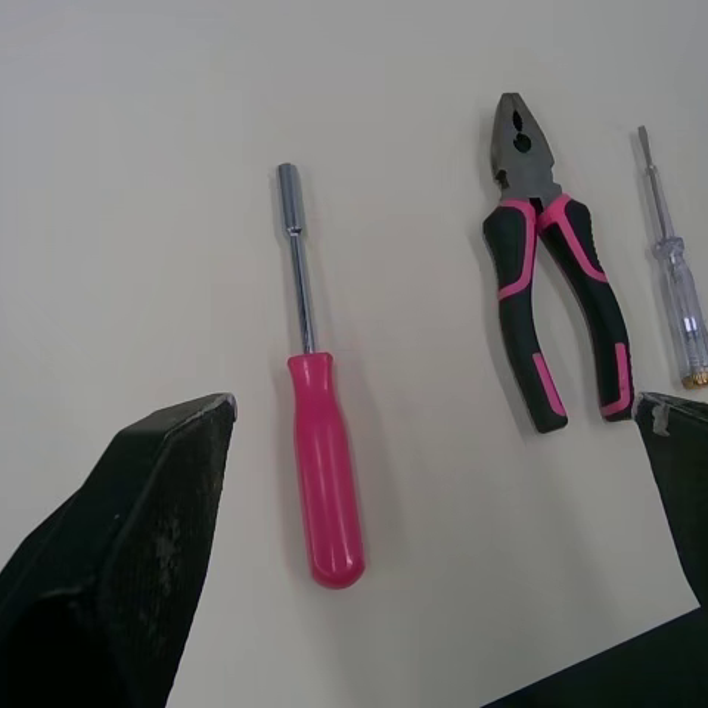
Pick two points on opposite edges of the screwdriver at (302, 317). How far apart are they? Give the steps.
True size ≈ 17.8 cm
Edges: (281, 166), (340, 588)
Size in the image = sqrt((340 - 281)^2 + (588 - 166)^2) = 426 px
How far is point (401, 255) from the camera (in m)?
0.260
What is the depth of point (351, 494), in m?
0.219
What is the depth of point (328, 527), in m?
0.212
